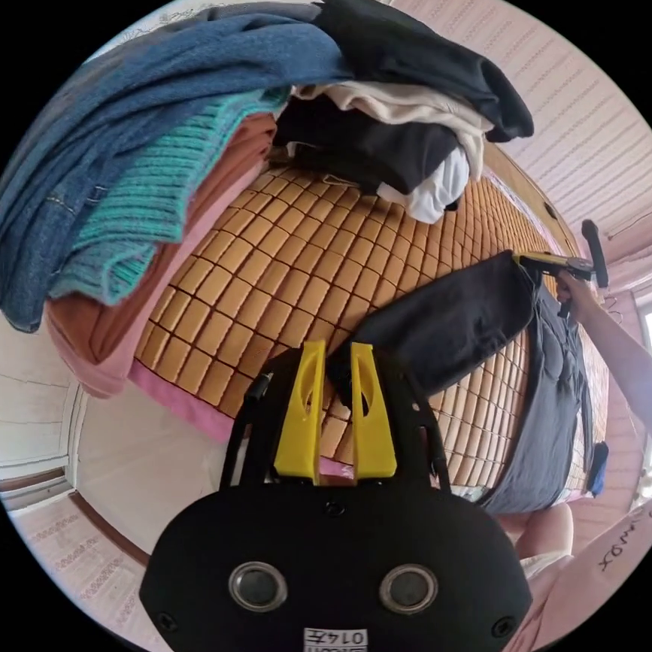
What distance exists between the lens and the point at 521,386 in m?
0.258

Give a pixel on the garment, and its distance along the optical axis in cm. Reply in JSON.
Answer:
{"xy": [445, 326], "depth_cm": 23.4}

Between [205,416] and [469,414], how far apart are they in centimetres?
30.6

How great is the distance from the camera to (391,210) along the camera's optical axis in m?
0.291

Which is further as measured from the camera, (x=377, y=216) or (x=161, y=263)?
(x=377, y=216)

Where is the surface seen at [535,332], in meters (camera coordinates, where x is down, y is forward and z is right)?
(0.004, 0.286, 0.409)

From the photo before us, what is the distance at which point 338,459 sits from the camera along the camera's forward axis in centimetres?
18.0

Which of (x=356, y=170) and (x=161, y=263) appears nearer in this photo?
(x=161, y=263)

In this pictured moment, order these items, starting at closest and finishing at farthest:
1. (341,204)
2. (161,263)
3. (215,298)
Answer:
(161,263) < (215,298) < (341,204)

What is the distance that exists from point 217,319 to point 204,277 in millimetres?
46

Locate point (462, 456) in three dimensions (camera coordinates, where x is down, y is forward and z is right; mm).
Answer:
(162, 198, 169)

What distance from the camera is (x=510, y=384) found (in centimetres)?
25.1

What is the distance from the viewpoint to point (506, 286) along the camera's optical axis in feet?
0.959

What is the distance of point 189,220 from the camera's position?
0.142 metres

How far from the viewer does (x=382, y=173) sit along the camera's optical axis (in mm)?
193

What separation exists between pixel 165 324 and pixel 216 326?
5.3 cm

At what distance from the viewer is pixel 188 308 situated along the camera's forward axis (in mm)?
182

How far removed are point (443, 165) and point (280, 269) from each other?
0.226 meters
